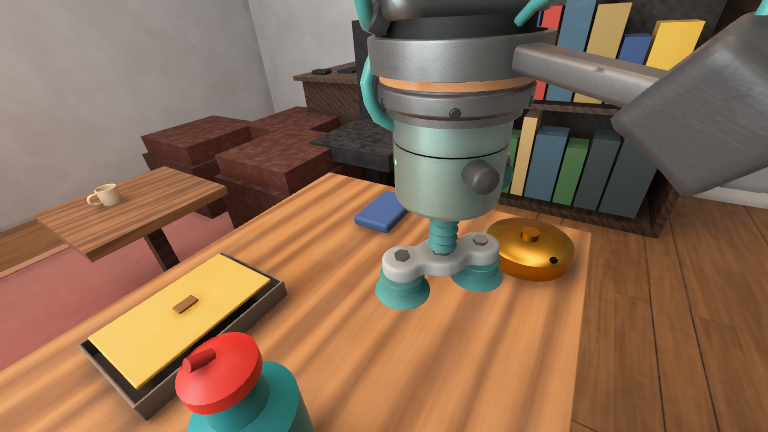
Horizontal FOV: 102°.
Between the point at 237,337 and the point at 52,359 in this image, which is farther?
the point at 52,359

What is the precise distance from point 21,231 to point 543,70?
321.1 centimetres

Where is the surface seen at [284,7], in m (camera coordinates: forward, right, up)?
(2.914, -0.931, 1.951)

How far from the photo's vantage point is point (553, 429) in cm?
26.8

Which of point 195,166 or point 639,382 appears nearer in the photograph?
point 639,382

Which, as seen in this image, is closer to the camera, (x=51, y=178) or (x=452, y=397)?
(x=452, y=397)

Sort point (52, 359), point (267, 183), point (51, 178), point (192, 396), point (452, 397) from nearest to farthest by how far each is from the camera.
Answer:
point (192, 396), point (452, 397), point (52, 359), point (267, 183), point (51, 178)

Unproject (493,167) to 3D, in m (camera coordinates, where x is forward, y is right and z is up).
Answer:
(0.117, 0.041, 0.018)

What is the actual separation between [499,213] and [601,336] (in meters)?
1.02

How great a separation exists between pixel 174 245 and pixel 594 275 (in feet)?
7.39

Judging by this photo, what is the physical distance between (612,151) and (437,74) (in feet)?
6.25

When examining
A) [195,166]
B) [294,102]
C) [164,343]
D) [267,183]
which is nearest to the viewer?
[164,343]

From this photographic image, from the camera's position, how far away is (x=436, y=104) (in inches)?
4.19

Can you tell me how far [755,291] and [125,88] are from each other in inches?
160.00

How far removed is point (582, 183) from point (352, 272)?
1.75m

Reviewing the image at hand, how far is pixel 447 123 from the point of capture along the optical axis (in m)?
0.11

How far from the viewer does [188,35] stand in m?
2.77

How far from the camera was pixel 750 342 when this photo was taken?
3.754 ft

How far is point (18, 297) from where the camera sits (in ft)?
5.04

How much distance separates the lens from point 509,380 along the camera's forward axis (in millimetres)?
305

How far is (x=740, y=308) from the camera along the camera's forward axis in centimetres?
126.9

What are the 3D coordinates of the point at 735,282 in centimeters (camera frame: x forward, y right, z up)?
(138.3, 156.2, -29.5)

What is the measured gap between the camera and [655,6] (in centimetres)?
163.4
